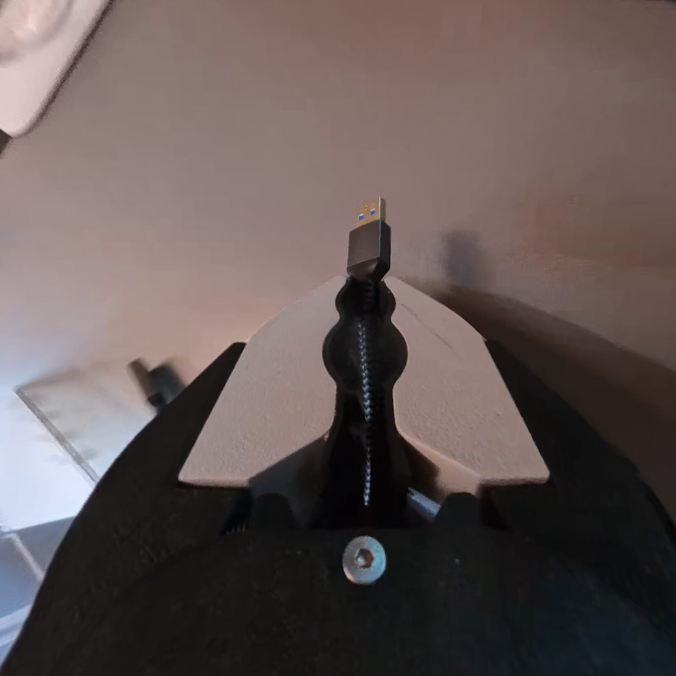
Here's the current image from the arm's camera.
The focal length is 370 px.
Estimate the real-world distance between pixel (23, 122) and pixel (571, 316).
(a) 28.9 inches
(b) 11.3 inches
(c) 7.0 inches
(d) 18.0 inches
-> d
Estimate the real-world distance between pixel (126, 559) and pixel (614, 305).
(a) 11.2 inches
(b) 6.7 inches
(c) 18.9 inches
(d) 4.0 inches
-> b
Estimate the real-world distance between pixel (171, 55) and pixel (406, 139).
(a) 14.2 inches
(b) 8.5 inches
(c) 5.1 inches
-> b
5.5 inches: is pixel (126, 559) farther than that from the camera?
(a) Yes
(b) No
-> b
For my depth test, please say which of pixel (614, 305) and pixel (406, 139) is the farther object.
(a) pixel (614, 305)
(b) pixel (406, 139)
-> b
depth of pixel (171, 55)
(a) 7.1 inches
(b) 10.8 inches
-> b
